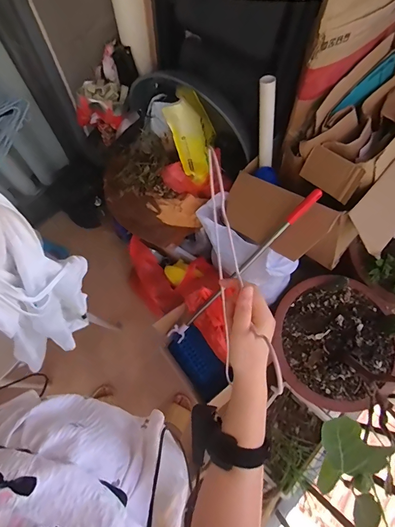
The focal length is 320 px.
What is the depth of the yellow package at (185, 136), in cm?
98.7
